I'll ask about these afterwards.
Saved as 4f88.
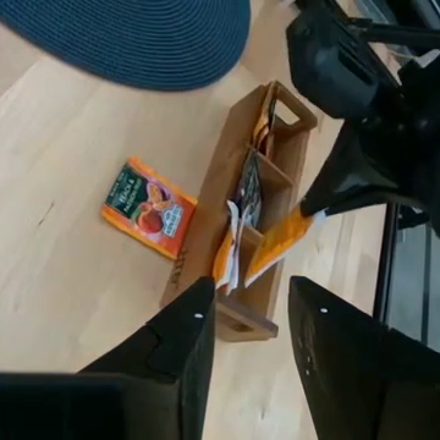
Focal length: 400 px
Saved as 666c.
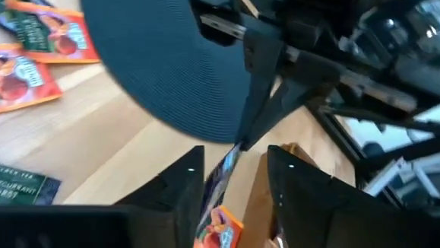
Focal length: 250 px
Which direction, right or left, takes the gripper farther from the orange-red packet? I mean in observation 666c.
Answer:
right
